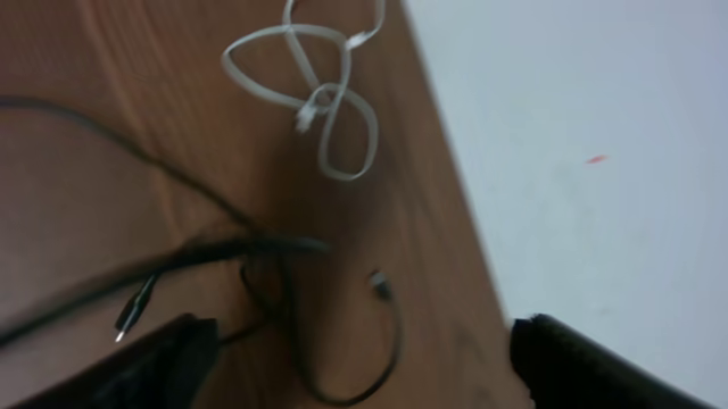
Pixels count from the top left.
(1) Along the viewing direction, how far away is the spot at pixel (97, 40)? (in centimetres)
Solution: about 26.7 centimetres
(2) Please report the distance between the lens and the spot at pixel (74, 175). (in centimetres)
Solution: about 25.1 centimetres
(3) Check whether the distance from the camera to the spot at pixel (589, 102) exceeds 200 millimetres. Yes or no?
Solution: yes
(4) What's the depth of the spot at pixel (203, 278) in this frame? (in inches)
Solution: about 11.6 inches
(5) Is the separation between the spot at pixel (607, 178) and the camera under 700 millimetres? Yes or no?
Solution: yes
